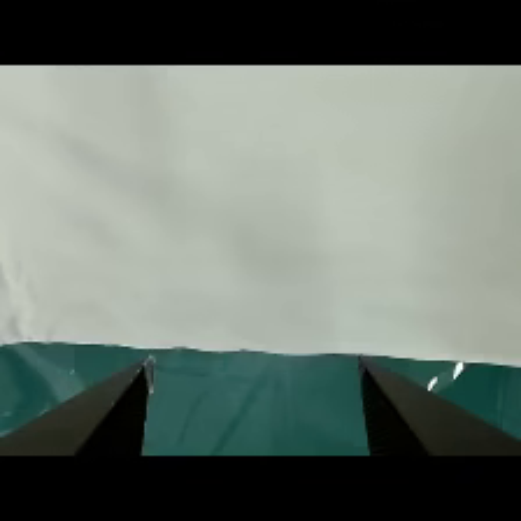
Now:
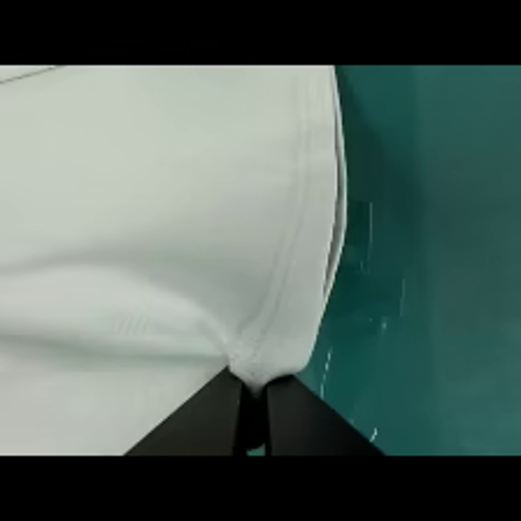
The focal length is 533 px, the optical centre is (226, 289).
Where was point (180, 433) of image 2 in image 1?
on the gripper
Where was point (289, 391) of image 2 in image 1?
on the gripper
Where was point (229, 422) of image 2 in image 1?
on the gripper
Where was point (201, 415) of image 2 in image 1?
on the gripper
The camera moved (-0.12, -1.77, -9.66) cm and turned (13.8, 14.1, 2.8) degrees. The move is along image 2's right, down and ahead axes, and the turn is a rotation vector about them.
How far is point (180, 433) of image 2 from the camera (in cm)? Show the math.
Same point in image 1: it moves with the camera, so can't triangulate
Depth by eye ≈ 11.2 cm
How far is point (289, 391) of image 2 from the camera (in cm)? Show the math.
Same point in image 1: it moves with the camera, so can't triangulate
Depth by eye ≈ 13.9 cm
